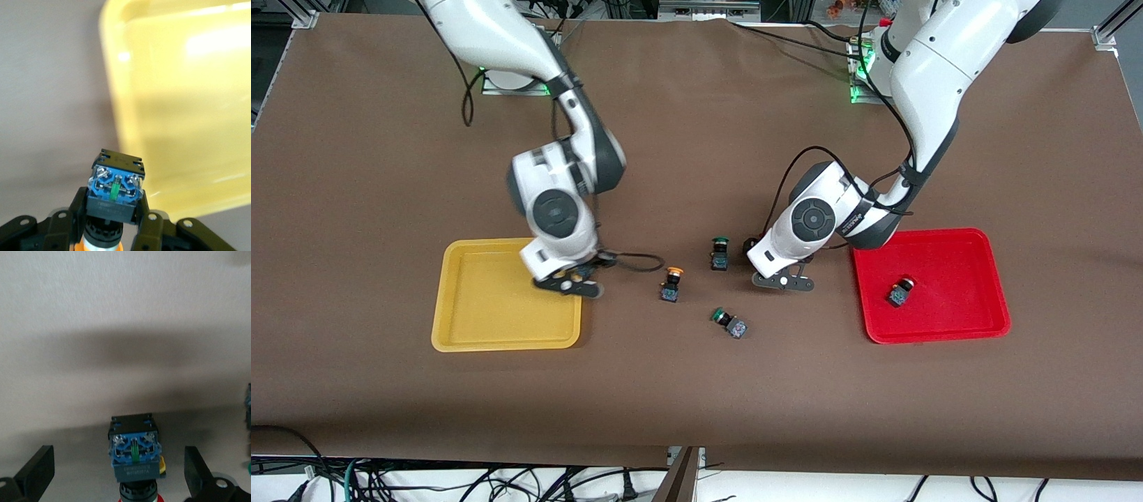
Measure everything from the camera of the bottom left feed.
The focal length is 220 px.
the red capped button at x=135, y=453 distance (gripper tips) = 1.3 centimeters.
